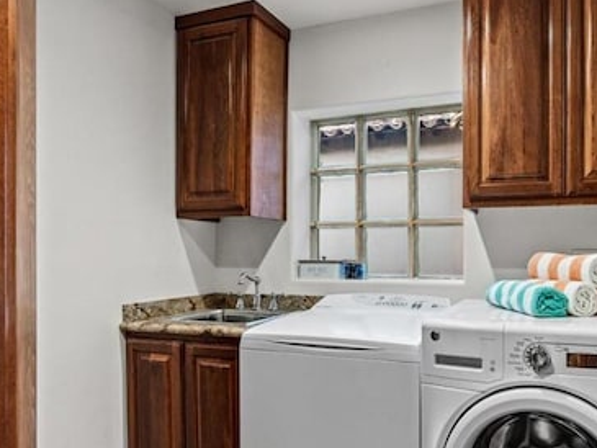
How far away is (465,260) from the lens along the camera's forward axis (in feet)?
7.60

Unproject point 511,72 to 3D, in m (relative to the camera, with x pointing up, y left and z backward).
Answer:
(0.62, -0.87, -1.94)

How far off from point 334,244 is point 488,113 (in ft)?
4.05

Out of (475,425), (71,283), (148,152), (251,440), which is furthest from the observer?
(148,152)

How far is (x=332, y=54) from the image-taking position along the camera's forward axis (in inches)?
108

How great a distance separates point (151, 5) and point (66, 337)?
64.4 inches

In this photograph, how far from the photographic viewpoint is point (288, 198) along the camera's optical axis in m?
2.84

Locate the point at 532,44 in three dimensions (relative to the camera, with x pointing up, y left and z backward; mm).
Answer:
(724, -946, -1905)

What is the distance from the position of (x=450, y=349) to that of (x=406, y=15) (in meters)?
1.81

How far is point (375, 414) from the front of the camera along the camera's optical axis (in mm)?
1582

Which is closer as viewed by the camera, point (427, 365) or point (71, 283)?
point (427, 365)

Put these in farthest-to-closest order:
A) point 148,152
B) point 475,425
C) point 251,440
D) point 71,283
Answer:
point 148,152, point 71,283, point 251,440, point 475,425

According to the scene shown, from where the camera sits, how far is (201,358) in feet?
7.27

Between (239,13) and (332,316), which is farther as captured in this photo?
(239,13)

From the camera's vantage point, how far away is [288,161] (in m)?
2.84

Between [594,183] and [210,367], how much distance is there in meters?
1.75

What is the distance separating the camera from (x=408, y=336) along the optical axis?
5.41 ft

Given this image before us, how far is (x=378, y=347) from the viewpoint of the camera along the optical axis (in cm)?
160

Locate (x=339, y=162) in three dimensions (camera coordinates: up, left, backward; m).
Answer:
(0.36, -0.26, -2.93)

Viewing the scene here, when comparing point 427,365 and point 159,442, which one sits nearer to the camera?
point 427,365

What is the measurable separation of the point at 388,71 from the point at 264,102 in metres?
0.66

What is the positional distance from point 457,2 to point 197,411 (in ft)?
7.44

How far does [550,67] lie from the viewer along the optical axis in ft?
6.09
